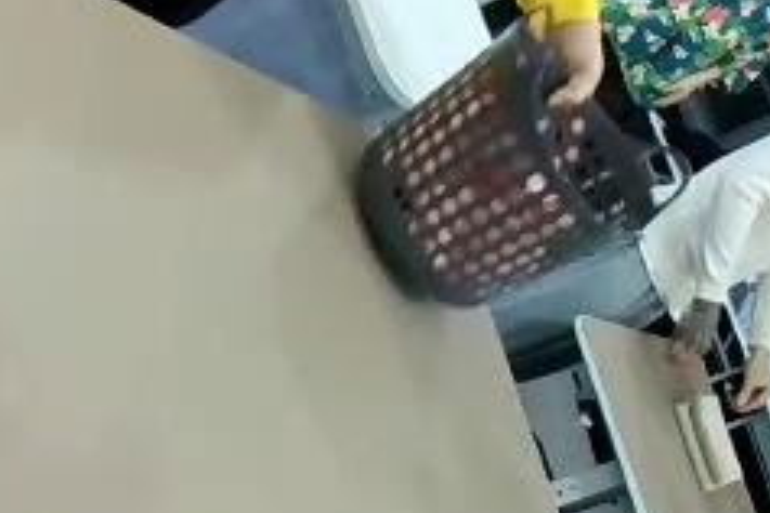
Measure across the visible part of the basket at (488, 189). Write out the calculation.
True size ≈ 19.2 cm
Opposite edges: (428, 99), (558, 266)
Size in pixels = sqrt((558 - 428)^2 + (266 - 99)^2) = 212 px
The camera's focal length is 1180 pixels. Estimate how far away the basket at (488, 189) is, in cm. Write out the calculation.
Distance from the camera = focal length * true size / size in pixels = 1180 * 19.2 / 212 = 106.9 cm
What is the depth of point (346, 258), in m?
1.020
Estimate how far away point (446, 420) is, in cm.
108.9
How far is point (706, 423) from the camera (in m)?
2.421
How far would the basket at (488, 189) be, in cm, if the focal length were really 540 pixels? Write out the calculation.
Distance from the camera = focal length * true size / size in pixels = 540 * 19.2 / 212 = 48.9 cm
